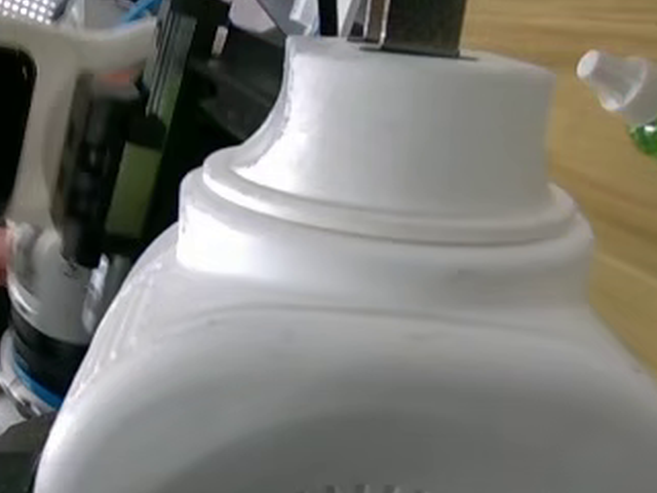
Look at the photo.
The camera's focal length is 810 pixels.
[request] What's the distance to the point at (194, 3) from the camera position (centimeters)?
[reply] About 16.9 centimeters.
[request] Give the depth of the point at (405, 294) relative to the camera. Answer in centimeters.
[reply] About 6.3 centimeters.
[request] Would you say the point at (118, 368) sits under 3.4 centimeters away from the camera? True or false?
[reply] False.
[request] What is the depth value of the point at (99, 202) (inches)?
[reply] About 6.7 inches.
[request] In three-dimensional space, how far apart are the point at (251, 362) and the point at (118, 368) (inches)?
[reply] About 0.4 inches.
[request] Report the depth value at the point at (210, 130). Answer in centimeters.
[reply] About 17.7 centimeters.
